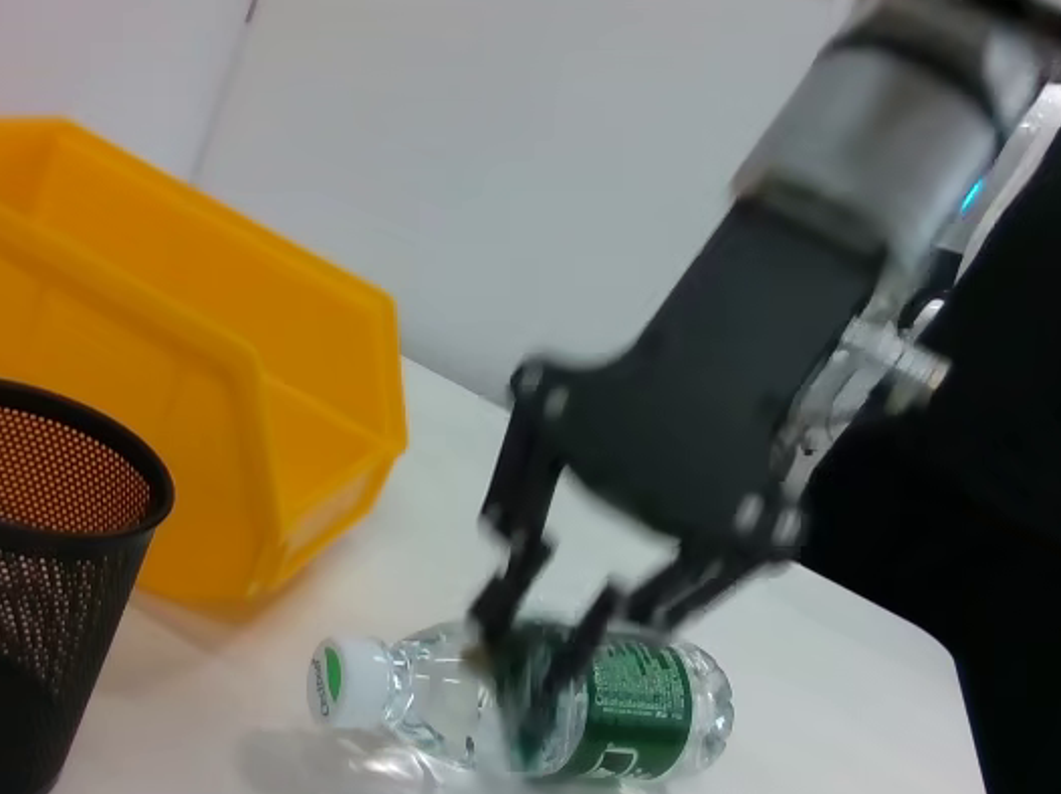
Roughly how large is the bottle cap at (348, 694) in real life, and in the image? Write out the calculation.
Real size ≈ 3.1 cm
Endpoints: (348, 637), (348, 728)
Apparent size = 728 − 637 = 91 px
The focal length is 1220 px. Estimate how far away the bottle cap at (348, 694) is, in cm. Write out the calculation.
Distance = focal length × real size / apparent size = 1220 × 3.1 / 91 = 41.6 cm
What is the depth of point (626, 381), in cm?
33.4
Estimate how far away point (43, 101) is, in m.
0.64
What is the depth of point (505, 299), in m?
0.85
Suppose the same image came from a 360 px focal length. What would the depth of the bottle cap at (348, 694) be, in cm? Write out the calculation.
Distance = focal length × real size / apparent size = 360 × 3.1 / 91 = 12.3 cm
